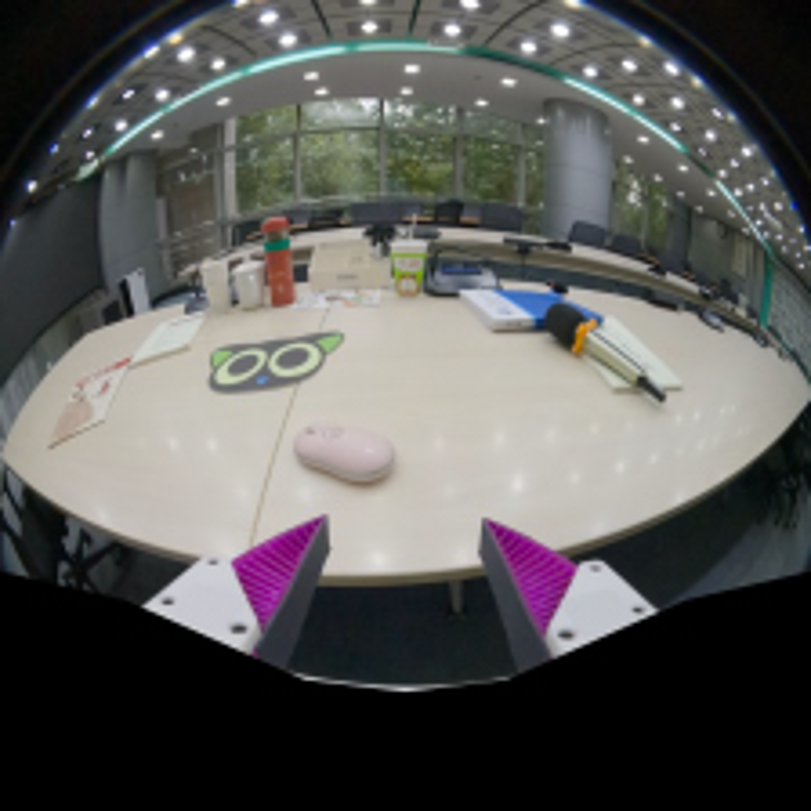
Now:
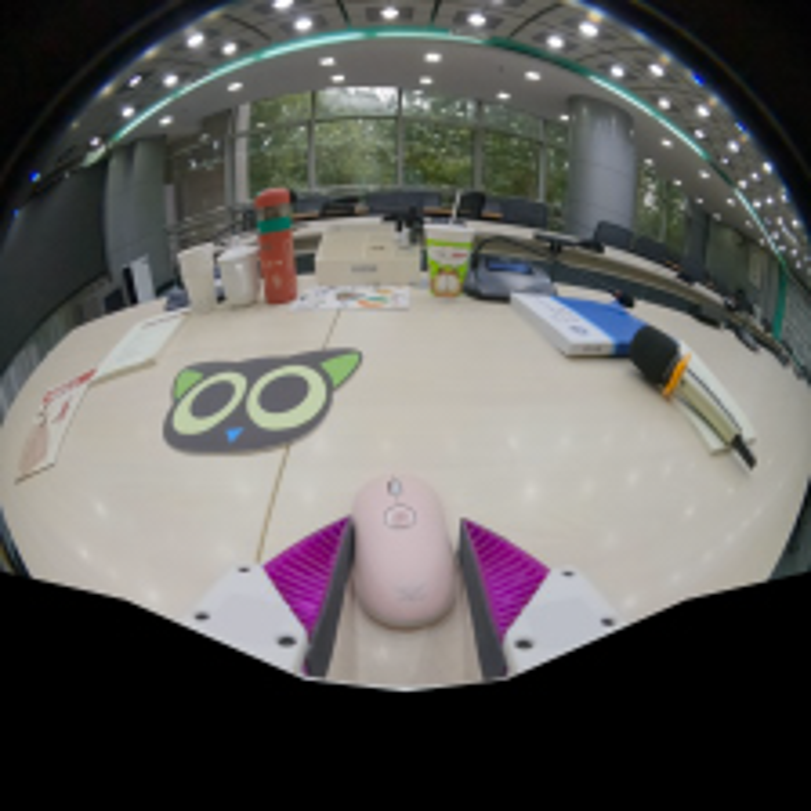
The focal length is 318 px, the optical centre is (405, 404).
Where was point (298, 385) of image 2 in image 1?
[302, 353]
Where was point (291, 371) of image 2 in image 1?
[296, 346]
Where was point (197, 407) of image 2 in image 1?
[232, 369]
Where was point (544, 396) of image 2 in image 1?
[467, 354]
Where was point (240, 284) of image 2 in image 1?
[252, 291]
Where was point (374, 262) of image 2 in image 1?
[354, 271]
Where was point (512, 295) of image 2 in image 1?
[460, 291]
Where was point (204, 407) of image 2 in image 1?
[238, 369]
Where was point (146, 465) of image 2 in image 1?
[198, 404]
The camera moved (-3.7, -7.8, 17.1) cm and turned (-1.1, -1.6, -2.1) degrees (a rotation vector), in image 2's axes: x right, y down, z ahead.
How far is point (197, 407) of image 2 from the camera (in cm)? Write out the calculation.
Same point in image 1: (232, 369)
Lens distortion: too large to triangulate
Depth ≈ 29.4 cm
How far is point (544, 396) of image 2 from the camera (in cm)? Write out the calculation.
Same point in image 1: (467, 354)
Lens distortion: too large to triangulate
Depth ≈ 32.4 cm
